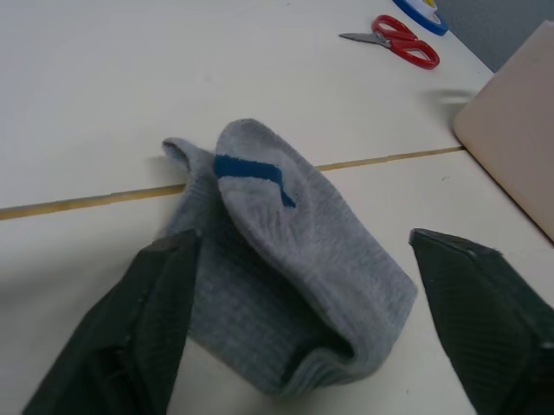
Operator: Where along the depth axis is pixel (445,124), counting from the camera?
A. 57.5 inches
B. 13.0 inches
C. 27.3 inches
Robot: B
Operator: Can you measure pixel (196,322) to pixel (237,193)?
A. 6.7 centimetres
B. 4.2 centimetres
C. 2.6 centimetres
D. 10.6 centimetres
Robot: B
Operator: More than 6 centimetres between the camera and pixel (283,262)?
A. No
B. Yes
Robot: B
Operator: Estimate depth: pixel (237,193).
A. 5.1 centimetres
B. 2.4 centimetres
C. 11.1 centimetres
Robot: C
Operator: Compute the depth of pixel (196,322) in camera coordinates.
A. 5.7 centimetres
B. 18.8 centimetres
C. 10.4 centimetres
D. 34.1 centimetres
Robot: C
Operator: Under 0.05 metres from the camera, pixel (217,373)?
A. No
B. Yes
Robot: A
